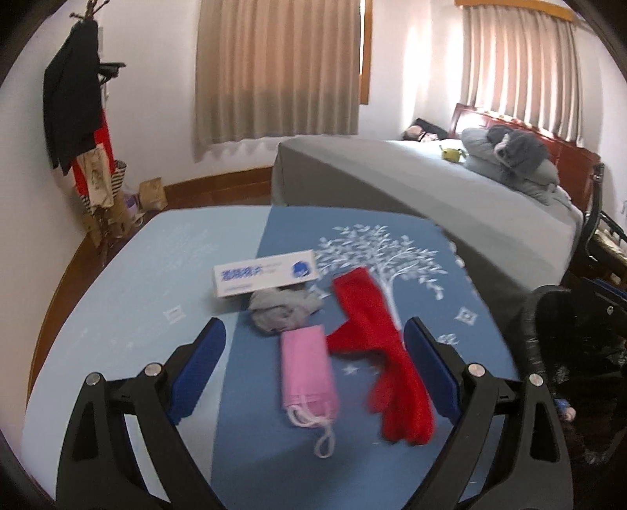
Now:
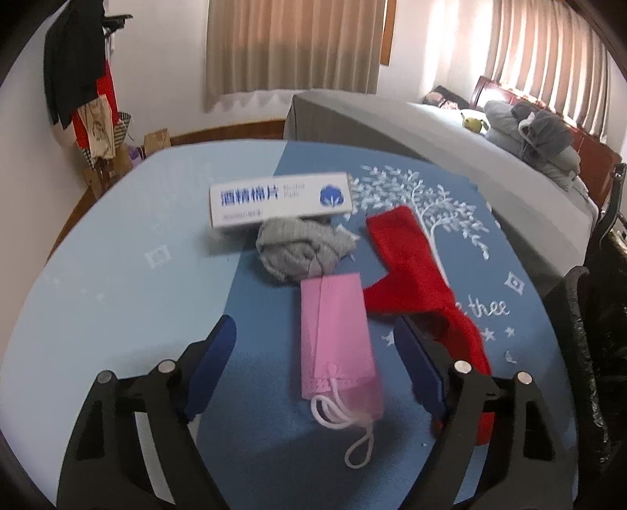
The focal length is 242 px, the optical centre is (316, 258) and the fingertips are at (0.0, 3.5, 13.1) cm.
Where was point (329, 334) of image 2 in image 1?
[299, 368]
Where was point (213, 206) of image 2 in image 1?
[217, 281]
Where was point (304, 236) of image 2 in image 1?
[281, 303]
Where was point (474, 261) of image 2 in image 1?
[428, 303]
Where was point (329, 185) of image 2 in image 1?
[299, 261]
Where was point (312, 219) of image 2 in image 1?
[288, 287]
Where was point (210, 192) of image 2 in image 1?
[214, 271]
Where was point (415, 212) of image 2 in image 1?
[375, 268]
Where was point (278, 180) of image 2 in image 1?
[262, 259]
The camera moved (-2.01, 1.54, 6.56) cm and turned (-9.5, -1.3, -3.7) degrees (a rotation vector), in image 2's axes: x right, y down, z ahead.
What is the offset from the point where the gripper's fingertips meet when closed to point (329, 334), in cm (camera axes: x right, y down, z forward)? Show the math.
Match in image 1: (299, 368)
Lens distortion: too large to triangulate
Depth: about 12.0 cm
Right of the camera = (x - centre x) * depth / focal length = (329 - 316) * 12.0 / 242 = 0.6 cm
Down from the camera = (y - centre y) * depth / focal length = (334 - 258) * 12.0 / 242 = 3.8 cm
From the fingertips = (right, down, depth) - fingertips = (0.6, 3.8, 12.0) - (0.0, 3.5, 13.1) = (0.6, 0.3, -1.1) cm
Would the fingertips close on that exact spot? yes
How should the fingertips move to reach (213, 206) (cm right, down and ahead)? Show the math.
Match in image 1: (217, 281)
Lens distortion: too large to triangulate
Depth: about 14.9 cm
Right of the camera: about -6.9 cm
Down from the camera: about -3.5 cm
From the fingertips = (right, down, depth) - fingertips = (-6.9, -3.5, 14.9) - (0.0, 3.5, 13.1) = (-6.9, -7.0, 1.8) cm
Would the fingertips close on that exact spot? no
